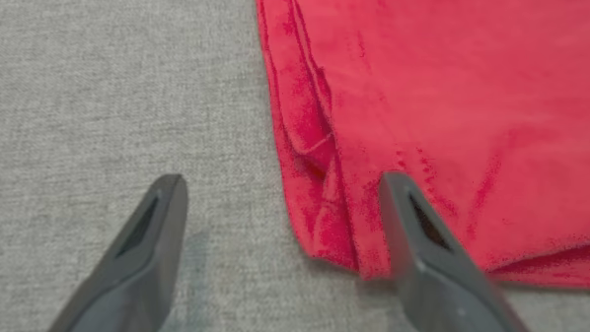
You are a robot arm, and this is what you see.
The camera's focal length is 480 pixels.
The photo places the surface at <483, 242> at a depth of 109mm.
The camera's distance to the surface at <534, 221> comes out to 110mm.
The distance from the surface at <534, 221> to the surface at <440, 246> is 40mm.
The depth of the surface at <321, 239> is 112mm.
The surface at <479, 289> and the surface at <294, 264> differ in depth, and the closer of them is the surface at <479, 289>.
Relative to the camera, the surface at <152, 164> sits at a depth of 130mm.
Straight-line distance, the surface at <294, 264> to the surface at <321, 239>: 9mm.
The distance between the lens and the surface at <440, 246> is 84mm.
